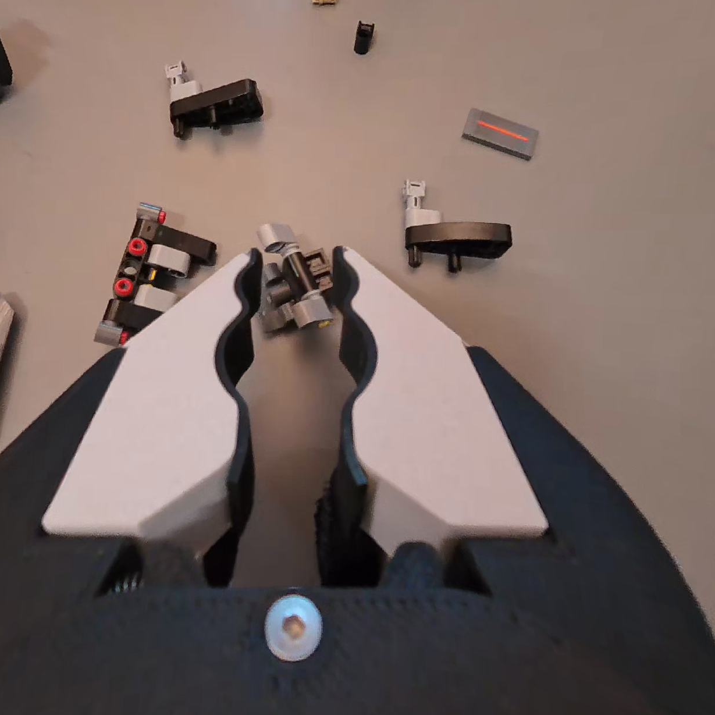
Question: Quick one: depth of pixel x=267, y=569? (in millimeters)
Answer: 156 mm

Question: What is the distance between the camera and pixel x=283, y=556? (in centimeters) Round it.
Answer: 16 cm

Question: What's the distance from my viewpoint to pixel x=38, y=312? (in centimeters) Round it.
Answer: 16 cm

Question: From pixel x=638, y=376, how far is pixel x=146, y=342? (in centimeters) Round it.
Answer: 18 cm

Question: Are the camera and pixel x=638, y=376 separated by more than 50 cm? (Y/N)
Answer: N

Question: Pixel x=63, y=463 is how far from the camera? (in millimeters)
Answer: 68 mm

